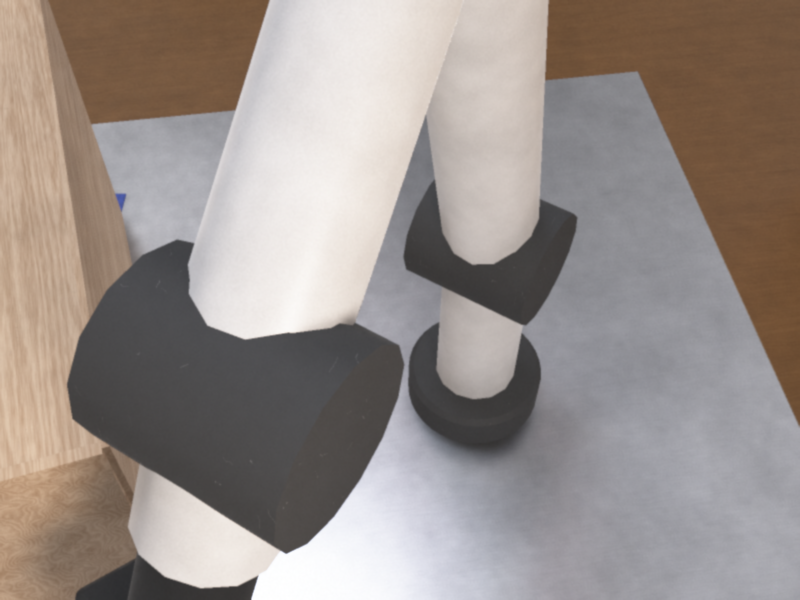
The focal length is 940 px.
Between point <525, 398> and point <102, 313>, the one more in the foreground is point <102, 313>.
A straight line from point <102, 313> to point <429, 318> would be five hundred eighteen millimetres long.
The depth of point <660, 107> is one thousand eight hundred seventy-two millimetres.
